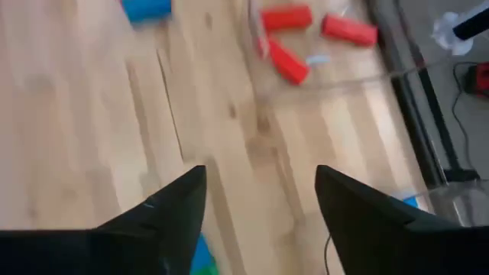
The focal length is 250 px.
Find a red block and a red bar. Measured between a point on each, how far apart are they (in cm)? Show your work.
Red block: pixel (341, 27), depth ≈ 39.2 cm
Red bar: pixel (291, 67), depth ≈ 36.3 cm
Gap in the image plane ≈ 11.2 cm
Depth gap = 39.2 − 36.3 = 2.9 cm
Straight-line distance = √(gap in the image plane² + depth gap²) = √(11.2² + 2.9²) = 11.6 cm
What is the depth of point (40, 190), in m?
0.291
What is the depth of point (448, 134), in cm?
148.3
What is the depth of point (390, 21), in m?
0.414
